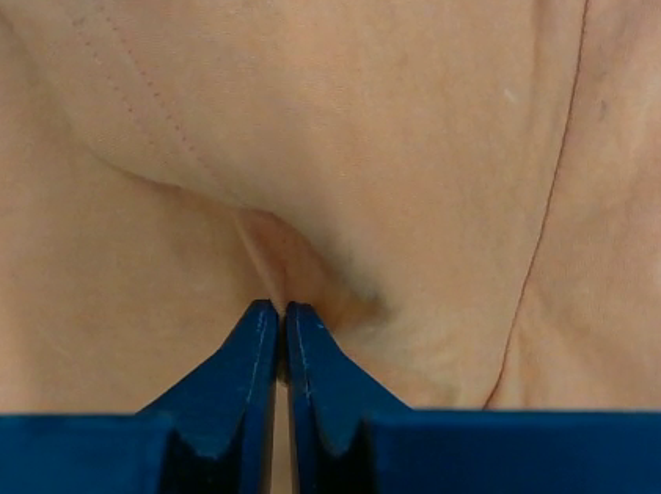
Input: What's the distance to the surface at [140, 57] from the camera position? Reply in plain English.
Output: Maybe 133 mm.
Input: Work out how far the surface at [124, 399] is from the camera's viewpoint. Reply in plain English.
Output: 163 mm.
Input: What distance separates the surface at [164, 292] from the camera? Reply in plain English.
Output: Its depth is about 156 mm.
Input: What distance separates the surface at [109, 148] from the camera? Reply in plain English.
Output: Roughly 142 mm.
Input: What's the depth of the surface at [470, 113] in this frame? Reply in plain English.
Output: About 151 mm from the camera.
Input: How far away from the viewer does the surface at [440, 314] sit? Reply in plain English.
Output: Looks like 157 mm.
